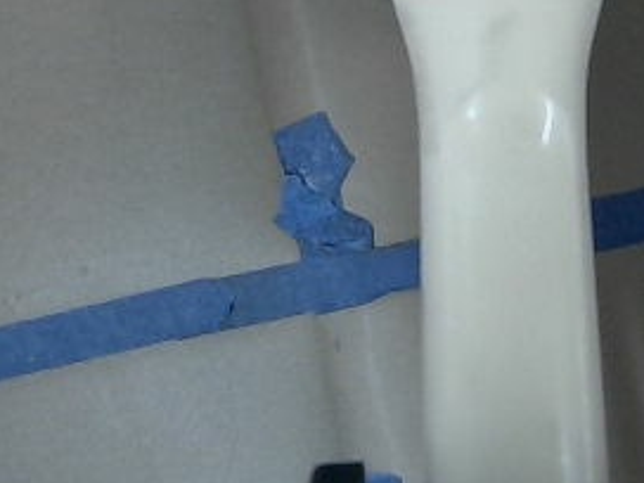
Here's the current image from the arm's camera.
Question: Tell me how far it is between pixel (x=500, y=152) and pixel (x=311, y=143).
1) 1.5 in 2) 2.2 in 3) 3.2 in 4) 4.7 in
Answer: 3) 3.2 in

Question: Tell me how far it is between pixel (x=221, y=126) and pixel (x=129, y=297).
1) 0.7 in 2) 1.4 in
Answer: 2) 1.4 in

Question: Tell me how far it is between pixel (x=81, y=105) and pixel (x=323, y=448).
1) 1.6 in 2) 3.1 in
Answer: 2) 3.1 in

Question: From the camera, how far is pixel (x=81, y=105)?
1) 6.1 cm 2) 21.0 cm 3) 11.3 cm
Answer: 2) 21.0 cm

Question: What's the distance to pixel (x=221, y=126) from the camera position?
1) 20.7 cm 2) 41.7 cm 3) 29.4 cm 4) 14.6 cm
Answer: 1) 20.7 cm

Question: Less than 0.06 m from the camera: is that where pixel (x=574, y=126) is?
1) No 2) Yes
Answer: 1) No

